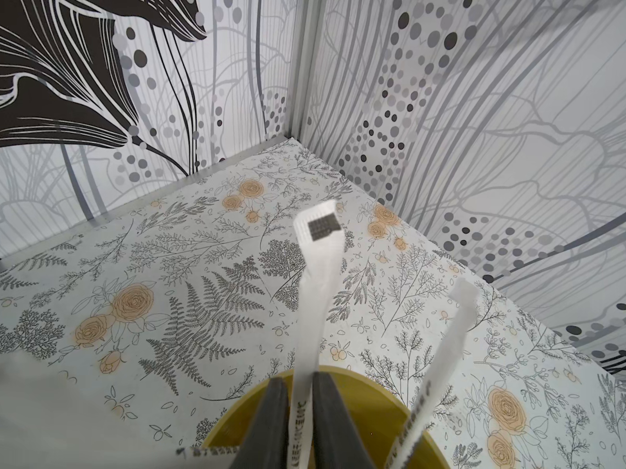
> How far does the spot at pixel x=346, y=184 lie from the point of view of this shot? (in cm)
45.7
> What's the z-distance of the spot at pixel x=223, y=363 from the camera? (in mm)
256
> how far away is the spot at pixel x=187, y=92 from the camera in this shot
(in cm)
35.1
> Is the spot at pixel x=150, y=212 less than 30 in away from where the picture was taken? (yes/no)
Yes
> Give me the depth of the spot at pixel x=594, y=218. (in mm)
332
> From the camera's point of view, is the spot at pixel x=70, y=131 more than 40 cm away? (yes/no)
No
